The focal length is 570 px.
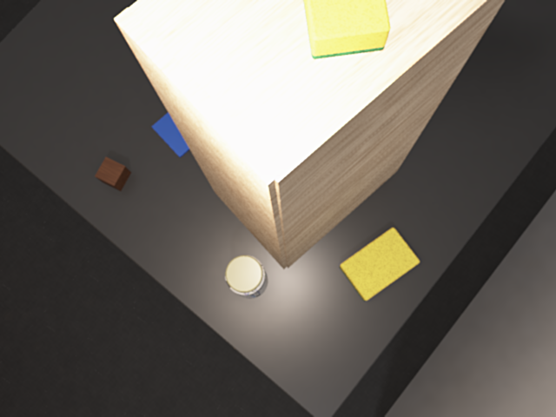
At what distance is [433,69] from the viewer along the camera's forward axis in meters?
0.521

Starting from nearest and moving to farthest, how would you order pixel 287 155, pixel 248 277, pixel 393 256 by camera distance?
pixel 287 155 → pixel 248 277 → pixel 393 256

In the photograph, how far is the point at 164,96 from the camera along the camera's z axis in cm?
57.0

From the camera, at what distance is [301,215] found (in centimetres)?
63.8

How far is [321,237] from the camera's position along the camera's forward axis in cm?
100.8

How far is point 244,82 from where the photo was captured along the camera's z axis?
1.458ft

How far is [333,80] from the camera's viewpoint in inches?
17.42

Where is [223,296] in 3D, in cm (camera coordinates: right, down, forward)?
(-9.6, 15.5, 100.1)

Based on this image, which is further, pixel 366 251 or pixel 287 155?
pixel 366 251

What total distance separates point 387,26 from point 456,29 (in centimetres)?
7.6

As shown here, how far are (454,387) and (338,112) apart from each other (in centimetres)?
111.7

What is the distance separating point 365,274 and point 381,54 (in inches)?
22.81

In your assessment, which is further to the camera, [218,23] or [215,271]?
[215,271]

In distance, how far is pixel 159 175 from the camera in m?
1.052

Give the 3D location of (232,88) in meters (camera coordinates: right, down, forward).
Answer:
(-0.036, -0.094, 0.444)

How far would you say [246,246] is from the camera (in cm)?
101.8

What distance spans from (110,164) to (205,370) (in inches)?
39.15

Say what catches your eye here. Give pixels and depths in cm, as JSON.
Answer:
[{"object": "sponge", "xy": [379, 264], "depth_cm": 97.6}, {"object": "jar", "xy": [247, 276], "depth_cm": 87.6}, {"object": "cube", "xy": [113, 174], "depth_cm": 101.2}]
